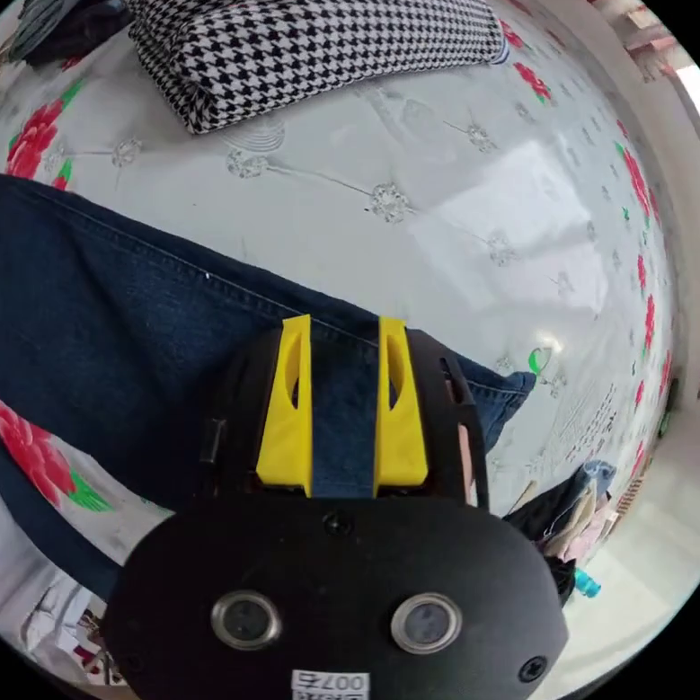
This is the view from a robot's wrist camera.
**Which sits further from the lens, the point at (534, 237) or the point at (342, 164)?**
the point at (534, 237)

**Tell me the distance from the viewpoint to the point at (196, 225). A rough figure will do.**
16 centimeters

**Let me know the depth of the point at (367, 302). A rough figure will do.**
20 centimeters

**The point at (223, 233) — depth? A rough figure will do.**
17 centimeters

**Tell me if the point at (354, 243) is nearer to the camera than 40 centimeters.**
yes

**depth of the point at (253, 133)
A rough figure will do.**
16 centimeters

